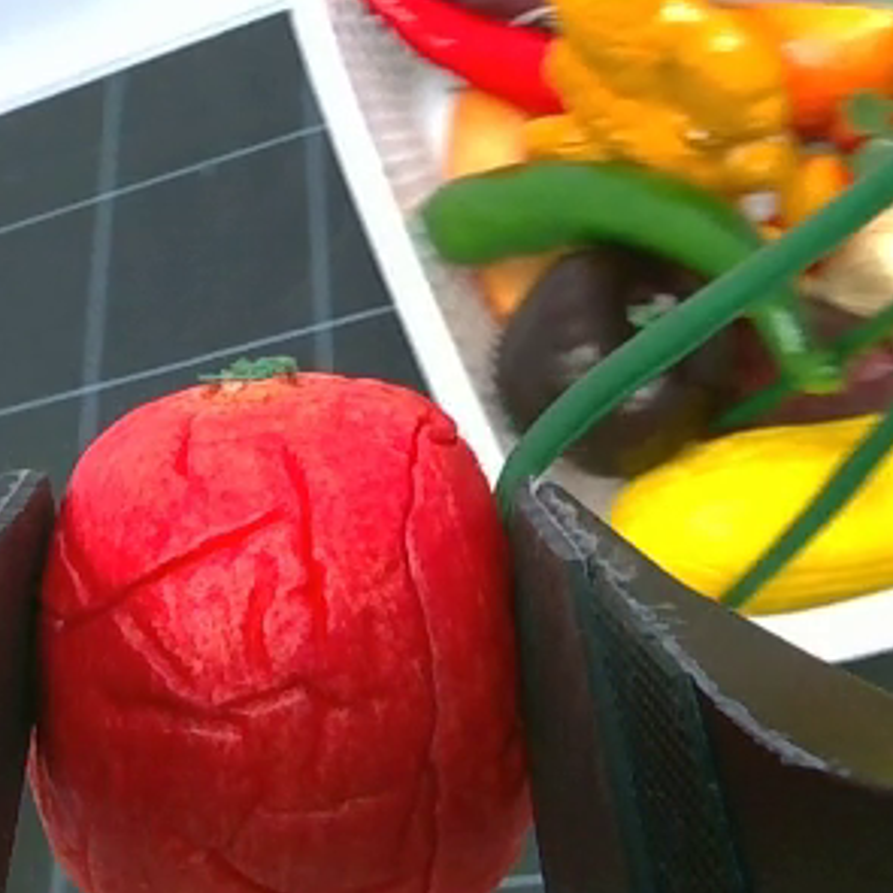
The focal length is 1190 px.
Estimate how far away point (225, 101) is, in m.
0.57
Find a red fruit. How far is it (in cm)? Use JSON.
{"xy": [280, 755], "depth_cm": 11.3}
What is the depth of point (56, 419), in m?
0.51
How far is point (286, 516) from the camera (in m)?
0.12
